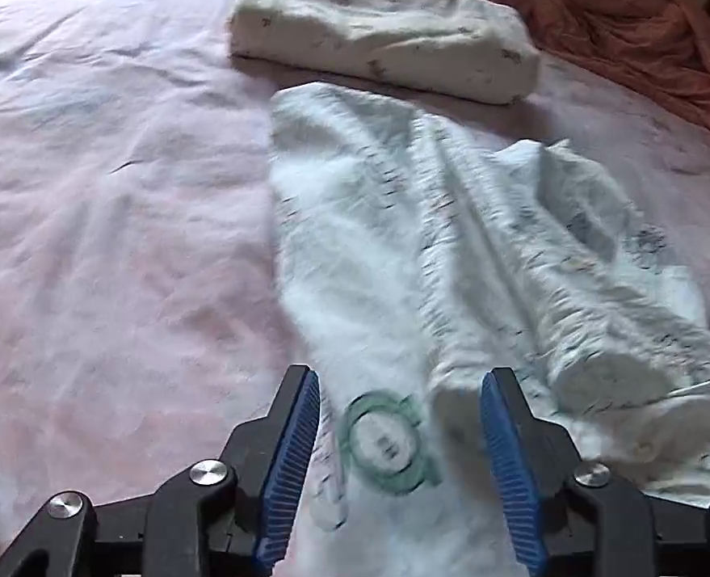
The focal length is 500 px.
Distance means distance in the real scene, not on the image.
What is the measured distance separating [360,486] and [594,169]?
0.906 ft

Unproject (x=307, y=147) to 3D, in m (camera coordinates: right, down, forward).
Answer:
(-0.025, -0.071, 0.244)

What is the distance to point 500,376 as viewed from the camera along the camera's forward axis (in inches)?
4.31

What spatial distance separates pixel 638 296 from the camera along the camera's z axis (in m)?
0.196

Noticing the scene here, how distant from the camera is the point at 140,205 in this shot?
9.65 inches

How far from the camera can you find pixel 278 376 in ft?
0.638

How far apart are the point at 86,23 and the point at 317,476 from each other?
1.657 ft

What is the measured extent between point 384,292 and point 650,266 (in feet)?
0.665

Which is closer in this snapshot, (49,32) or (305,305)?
(305,305)

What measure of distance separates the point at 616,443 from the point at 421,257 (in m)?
0.101

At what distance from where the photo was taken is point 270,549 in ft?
0.233

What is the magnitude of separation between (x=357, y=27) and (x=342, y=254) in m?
0.324

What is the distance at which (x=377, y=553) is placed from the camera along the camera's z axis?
124 millimetres

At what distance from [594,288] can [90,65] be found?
40.3cm

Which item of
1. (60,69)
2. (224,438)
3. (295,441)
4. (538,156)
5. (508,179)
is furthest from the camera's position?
(60,69)

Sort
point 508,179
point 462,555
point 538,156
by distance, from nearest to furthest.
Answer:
1. point 462,555
2. point 508,179
3. point 538,156

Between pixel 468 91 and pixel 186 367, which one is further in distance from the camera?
pixel 468 91

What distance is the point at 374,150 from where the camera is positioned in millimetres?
234

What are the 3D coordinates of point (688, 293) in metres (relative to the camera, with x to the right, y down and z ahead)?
(0.208, 0.007, 0.262)

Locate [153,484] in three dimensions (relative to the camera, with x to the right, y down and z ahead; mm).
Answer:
(-67, 65, 146)

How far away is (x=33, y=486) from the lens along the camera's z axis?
5.05 inches

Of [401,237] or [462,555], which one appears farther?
[401,237]

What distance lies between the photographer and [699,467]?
16.2cm
